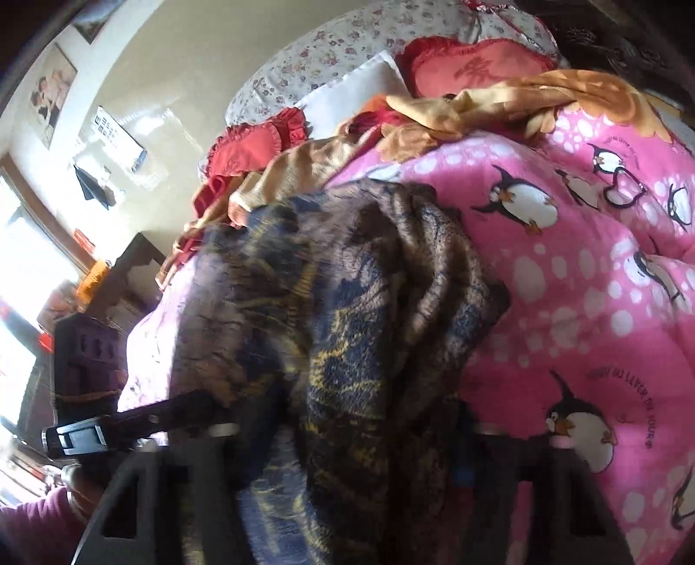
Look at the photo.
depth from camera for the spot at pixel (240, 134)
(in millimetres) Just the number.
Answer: 631
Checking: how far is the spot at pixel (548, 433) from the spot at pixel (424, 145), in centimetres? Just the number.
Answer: 23.4
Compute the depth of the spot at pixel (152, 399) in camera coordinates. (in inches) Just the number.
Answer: 12.2
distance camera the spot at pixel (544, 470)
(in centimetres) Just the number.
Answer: 5.3
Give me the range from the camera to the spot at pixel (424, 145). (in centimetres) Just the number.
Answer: 20.0
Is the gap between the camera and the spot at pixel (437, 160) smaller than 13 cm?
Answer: Nope
